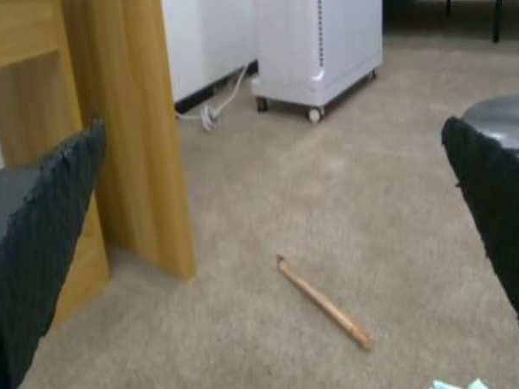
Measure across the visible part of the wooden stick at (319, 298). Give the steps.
Actual size ≈ 24.4 cm
Endpoints: (277, 259), (372, 347)
Apparent size = √((372 - 277)² + (347 - 259)²) = 129 px
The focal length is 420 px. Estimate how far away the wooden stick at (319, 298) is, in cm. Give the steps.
Distance from the camera = focal length · actual size / apparent size = 420 · 24.4 / 129 = 79.4 cm
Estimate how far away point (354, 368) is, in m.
0.653
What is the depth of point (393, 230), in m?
0.921
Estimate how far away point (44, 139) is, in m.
0.879
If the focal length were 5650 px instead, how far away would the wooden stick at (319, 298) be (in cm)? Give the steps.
Distance from the camera = focal length · actual size / apparent size = 5650 · 24.4 / 129 = 1068.7 cm
